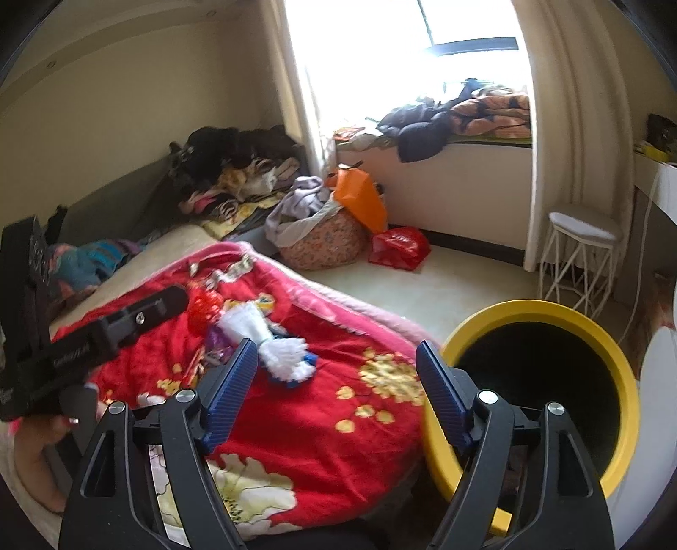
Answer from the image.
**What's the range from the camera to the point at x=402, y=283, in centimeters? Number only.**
131.2

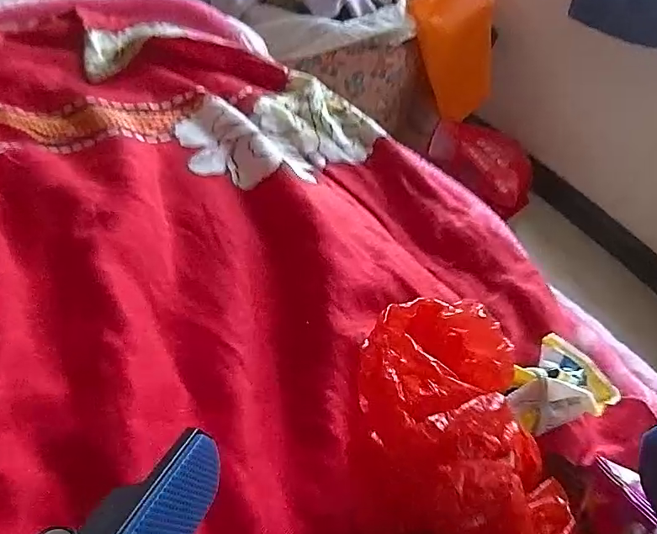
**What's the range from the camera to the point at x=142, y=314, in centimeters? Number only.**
19.8

